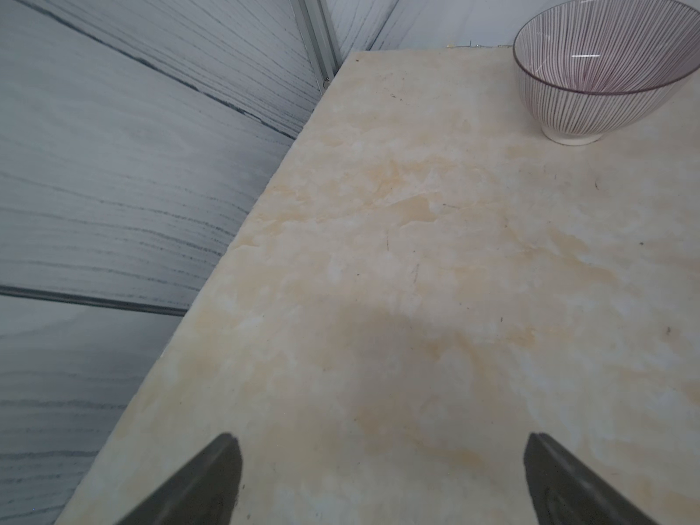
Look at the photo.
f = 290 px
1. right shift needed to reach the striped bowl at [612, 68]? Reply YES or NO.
YES.
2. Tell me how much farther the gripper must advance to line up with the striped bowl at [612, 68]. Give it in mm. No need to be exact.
Roughly 206 mm.
